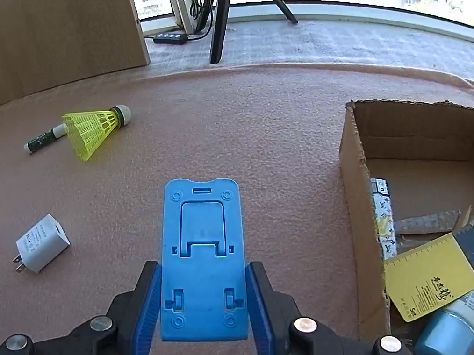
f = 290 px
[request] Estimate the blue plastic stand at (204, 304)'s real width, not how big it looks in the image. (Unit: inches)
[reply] 1.4 in wide.
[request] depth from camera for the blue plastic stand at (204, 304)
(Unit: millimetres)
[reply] Approximately 108 mm.
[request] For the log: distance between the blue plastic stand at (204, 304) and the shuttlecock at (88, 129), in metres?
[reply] approx 0.243 m
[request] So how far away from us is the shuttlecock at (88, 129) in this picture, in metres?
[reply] Roughly 0.284 m from the viewpoint.
